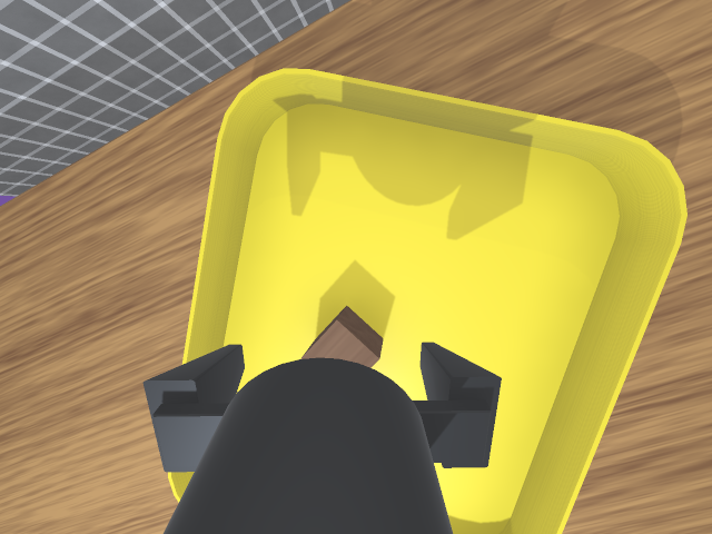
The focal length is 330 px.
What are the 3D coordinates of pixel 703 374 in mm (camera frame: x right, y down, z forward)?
(216, 67, 204)

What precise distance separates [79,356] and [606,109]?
41.6 cm

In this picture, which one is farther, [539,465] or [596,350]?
[539,465]

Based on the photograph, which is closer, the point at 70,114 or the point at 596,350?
the point at 596,350

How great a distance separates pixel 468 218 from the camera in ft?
0.682

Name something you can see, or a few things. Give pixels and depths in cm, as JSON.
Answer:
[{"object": "tray", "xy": [443, 261], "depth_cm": 21.4}, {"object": "cube", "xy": [347, 340], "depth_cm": 19.5}]

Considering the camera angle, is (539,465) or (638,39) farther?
(539,465)

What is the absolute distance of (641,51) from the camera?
18.5 centimetres

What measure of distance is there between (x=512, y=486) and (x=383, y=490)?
225 millimetres

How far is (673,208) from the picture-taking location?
0.156 m

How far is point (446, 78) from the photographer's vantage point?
20.1 cm

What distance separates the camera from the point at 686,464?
213mm

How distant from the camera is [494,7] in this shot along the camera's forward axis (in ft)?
0.631

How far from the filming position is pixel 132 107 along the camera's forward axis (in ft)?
2.234

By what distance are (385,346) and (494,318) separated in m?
0.075

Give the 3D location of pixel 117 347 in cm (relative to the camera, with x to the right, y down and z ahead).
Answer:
(-19.1, 6.5, 26.3)

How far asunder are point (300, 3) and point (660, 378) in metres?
0.741

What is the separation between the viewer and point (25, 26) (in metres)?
0.438
